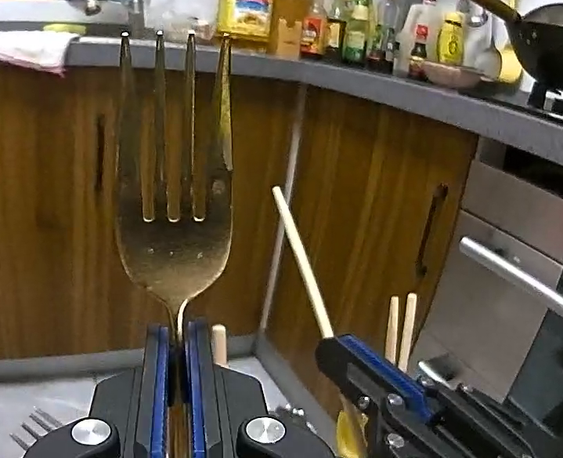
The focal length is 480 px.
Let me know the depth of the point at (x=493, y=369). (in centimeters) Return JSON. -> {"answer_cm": 64.5}
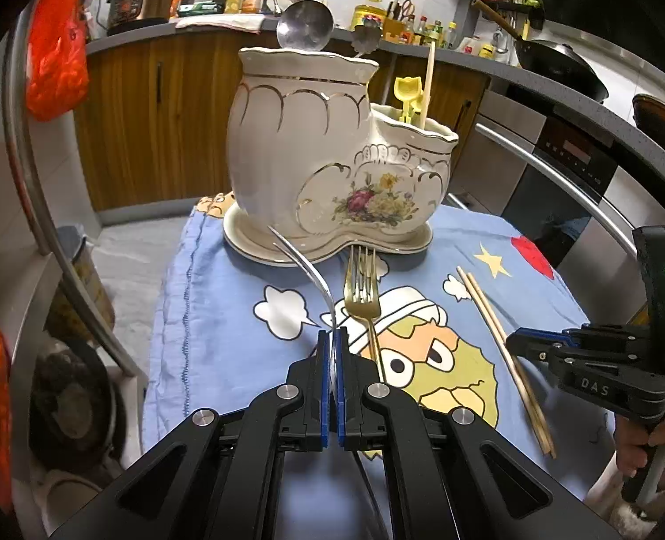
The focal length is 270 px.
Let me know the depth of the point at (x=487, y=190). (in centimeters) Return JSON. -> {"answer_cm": 58.1}
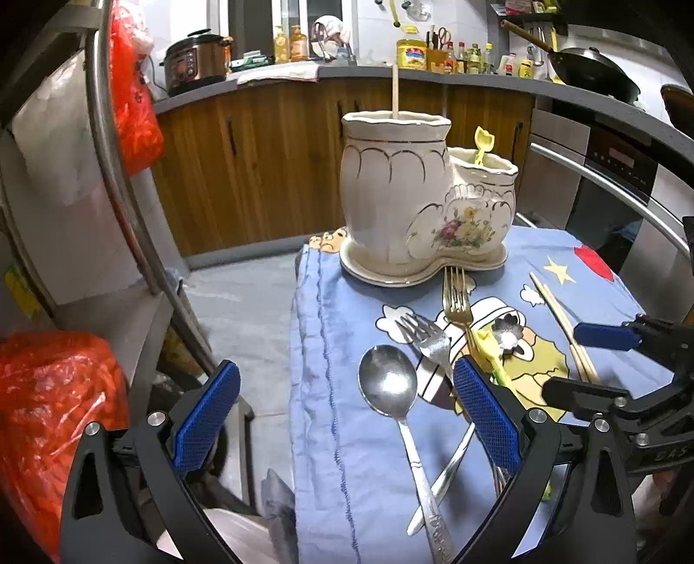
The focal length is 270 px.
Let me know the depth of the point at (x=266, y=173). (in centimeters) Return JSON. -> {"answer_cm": 92.8}
